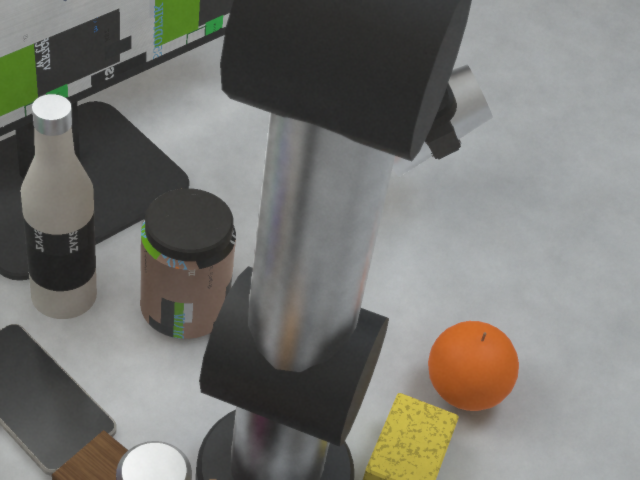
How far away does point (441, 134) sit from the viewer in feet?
3.289

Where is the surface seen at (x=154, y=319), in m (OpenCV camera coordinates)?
(-0.150, 0.072, 1.052)

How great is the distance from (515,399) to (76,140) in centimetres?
49.4

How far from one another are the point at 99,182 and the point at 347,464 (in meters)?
0.406

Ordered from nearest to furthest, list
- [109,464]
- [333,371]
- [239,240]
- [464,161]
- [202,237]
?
[333,371], [109,464], [202,237], [239,240], [464,161]

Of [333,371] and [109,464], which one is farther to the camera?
[109,464]

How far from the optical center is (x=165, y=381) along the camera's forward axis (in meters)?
1.033

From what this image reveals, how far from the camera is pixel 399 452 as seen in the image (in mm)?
966

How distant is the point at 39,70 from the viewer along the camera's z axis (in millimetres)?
1044

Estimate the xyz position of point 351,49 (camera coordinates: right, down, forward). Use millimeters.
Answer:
(16, -95, 579)

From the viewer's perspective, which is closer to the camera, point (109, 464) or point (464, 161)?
point (109, 464)

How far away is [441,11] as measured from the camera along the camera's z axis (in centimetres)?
57.6

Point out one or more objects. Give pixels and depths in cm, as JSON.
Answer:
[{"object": "jar", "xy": [186, 262], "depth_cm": 98.8}]

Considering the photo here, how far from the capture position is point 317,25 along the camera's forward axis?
0.581 meters

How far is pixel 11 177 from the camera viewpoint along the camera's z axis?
116.3 cm

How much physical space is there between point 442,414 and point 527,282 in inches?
8.79

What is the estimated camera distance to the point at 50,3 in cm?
100.3

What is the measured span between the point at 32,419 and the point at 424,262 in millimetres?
413
